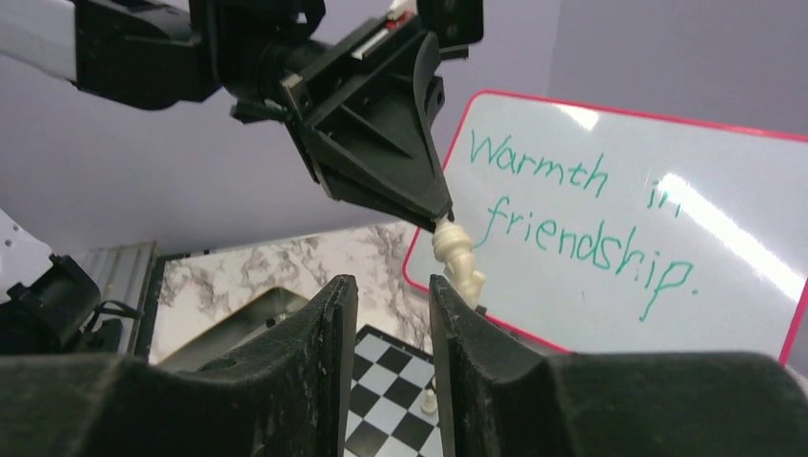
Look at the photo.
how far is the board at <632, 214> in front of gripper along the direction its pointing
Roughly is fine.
24 centimeters
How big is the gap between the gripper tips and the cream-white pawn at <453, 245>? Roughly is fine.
4 centimeters
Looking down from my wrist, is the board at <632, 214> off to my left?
No
